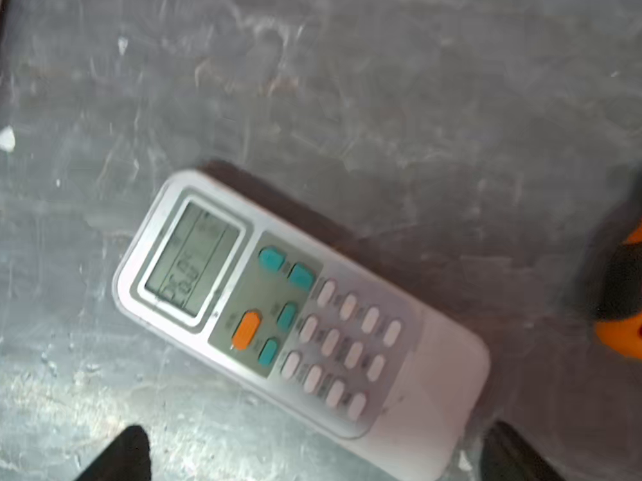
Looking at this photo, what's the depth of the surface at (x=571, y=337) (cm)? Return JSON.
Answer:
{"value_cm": 17.8}
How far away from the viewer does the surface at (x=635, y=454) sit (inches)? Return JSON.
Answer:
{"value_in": 7.0}
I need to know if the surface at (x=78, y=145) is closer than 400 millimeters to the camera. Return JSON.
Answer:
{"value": true}
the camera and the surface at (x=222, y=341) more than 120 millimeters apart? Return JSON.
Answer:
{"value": true}
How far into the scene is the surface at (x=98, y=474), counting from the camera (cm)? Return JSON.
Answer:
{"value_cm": 8.4}
